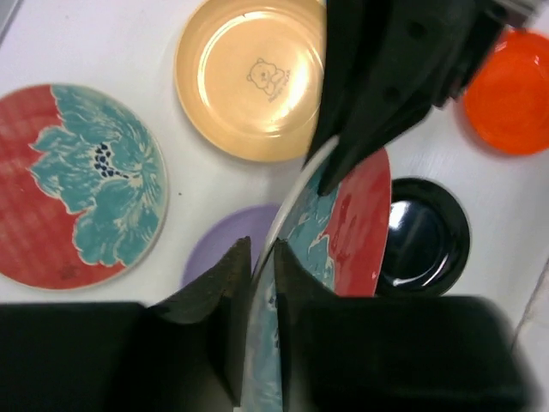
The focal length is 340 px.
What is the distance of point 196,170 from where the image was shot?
1.264 feet

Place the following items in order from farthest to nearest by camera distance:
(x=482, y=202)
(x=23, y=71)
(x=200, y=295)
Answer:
1. (x=482, y=202)
2. (x=23, y=71)
3. (x=200, y=295)

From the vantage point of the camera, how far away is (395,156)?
0.405 m

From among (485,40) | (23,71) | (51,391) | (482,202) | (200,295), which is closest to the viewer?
(51,391)

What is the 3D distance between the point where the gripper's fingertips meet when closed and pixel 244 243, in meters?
0.011

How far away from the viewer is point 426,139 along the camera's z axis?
0.409 m

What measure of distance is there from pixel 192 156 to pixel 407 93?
290mm

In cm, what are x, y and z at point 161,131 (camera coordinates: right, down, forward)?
(-13.2, -8.5, 38.1)

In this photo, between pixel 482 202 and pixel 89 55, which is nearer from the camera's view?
pixel 89 55

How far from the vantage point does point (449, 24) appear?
10.7cm

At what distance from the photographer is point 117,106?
1.158 ft

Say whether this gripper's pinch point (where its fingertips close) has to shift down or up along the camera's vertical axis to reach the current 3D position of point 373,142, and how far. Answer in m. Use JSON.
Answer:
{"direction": "up", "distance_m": 0.054}

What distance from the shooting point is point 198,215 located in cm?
38.6

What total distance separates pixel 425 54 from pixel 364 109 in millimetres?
41

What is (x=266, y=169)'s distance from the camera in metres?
0.392

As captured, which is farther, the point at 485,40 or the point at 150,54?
the point at 150,54

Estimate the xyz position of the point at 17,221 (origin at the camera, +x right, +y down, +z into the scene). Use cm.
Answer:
(-27.8, 1.7, 35.6)

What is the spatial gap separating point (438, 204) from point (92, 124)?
404 millimetres

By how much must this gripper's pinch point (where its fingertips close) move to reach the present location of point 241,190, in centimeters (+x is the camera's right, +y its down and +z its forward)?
(-3.5, -3.6, 24.1)

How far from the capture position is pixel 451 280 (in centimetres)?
39.7

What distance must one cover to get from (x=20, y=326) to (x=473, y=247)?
1.534 ft

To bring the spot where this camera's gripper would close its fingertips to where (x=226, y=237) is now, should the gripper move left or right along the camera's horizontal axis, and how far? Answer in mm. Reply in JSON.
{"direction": "left", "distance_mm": 51}

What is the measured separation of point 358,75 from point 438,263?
0.313 meters

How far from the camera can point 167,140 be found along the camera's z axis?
38.2cm

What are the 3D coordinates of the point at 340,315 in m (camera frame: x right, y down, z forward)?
(0.006, 0.011, 0.034)

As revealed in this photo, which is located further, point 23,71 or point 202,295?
point 23,71

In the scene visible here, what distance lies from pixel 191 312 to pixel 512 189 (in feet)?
1.542
